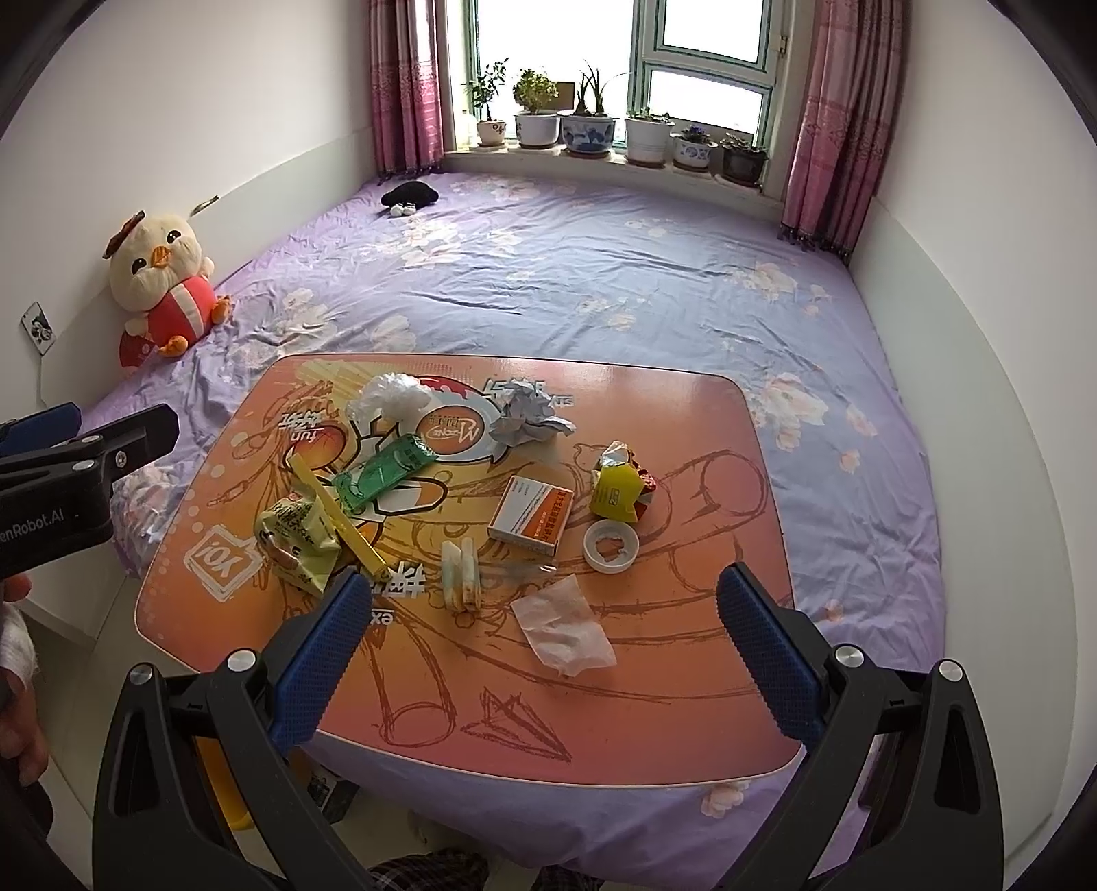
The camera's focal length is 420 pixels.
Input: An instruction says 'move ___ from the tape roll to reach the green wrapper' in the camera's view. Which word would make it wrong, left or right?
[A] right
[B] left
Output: [A] right
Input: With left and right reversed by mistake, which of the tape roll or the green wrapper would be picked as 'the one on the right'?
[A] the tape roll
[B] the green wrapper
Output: [B] the green wrapper
